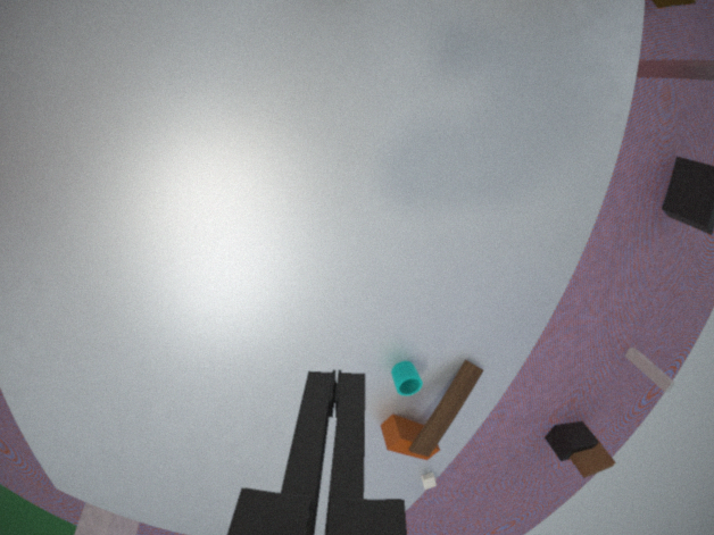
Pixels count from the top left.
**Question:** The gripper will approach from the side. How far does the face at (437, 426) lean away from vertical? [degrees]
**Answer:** 69

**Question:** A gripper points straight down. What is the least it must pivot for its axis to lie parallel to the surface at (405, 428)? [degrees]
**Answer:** 0

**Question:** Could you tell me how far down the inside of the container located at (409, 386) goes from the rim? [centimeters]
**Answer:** 3.3

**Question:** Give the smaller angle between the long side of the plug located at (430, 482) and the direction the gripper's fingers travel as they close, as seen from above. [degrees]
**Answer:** 75

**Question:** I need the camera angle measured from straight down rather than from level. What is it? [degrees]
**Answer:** 25

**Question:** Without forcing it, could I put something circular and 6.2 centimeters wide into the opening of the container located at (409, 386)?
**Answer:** nope

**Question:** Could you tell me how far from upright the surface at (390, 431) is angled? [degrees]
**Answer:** 0

